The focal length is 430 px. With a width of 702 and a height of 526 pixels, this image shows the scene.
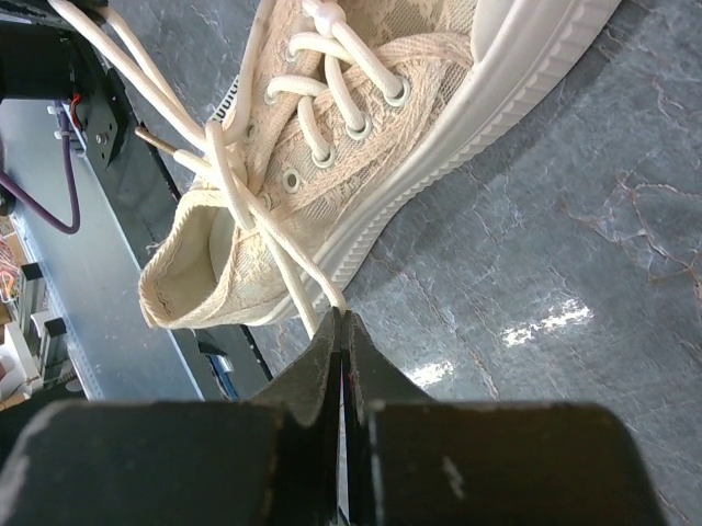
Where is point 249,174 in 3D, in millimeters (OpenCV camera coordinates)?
(-36, -32, 155)

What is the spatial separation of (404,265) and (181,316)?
0.109m

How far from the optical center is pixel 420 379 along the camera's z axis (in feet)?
0.718

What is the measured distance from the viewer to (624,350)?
0.151 meters

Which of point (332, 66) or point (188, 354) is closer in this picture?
point (332, 66)

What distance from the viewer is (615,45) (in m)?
0.131

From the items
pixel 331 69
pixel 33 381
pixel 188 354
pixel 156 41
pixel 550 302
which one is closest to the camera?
pixel 331 69

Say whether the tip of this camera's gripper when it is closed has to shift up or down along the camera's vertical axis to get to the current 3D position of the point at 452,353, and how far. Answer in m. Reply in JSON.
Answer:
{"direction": "down", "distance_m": 0.021}

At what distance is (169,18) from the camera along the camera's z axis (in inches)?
11.37

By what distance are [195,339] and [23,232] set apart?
0.592 metres

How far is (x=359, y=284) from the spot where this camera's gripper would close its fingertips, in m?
0.083

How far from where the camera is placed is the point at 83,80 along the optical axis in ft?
1.266

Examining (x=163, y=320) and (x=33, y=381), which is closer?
(x=163, y=320)

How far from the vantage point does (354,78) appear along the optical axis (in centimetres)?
13.3

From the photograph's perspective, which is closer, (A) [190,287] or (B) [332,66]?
(B) [332,66]

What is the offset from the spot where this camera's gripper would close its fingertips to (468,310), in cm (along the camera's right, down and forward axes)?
(5.5, 0.0, 4.1)

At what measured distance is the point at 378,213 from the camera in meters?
0.179

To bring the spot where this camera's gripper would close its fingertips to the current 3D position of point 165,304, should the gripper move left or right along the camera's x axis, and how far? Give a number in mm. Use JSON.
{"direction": "left", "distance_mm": 87}

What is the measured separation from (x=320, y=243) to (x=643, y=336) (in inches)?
4.69

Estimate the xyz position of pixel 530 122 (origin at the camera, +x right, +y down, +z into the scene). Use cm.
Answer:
(6.5, -5.1, 15.3)

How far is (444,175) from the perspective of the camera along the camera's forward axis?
181mm

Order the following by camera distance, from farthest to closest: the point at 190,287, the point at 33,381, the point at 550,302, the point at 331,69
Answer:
1. the point at 33,381
2. the point at 190,287
3. the point at 550,302
4. the point at 331,69

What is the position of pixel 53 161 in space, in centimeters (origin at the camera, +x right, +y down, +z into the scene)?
(-36.7, -12.7, 52.7)

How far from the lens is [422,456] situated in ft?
0.106

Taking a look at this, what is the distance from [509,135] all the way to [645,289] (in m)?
0.071

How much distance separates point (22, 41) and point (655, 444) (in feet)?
1.635

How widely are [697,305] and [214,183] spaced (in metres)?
0.167
